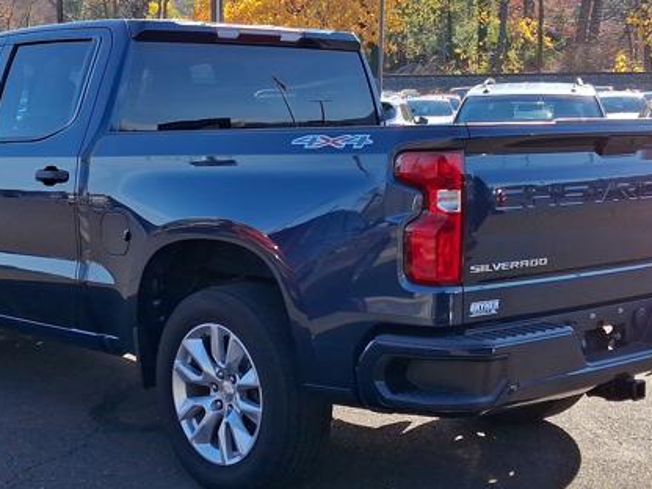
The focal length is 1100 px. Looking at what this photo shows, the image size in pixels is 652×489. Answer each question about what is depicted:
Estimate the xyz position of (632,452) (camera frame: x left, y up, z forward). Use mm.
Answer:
(-1419, -963, 5192)

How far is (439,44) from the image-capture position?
202ft

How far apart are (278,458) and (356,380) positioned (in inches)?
21.4

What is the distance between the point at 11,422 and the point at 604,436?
2.98 meters

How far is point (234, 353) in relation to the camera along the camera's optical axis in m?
4.46

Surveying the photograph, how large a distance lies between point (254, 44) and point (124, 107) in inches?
34.8

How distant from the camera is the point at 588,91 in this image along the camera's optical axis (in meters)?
12.9

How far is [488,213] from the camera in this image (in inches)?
152

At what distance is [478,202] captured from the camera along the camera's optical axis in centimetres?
384

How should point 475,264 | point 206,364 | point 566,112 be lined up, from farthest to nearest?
point 566,112 > point 206,364 > point 475,264

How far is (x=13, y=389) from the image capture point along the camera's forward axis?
6.26 m

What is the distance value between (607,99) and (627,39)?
3631cm

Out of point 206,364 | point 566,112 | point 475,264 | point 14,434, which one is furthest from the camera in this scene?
point 566,112

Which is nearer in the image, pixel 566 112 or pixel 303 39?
pixel 303 39

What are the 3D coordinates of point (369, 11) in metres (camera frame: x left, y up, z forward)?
(-1.66, 8.99, 42.68)

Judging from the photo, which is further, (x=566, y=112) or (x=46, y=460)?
(x=566, y=112)

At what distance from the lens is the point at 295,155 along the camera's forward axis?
13.6 ft

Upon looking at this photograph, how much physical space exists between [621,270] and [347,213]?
3.76 ft

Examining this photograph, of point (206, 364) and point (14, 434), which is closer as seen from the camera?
point (206, 364)

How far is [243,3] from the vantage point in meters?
38.0

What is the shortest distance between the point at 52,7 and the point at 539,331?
64.6 metres

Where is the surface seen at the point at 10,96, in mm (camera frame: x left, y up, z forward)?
(1653, 776, 5694)

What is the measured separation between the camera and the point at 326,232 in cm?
402
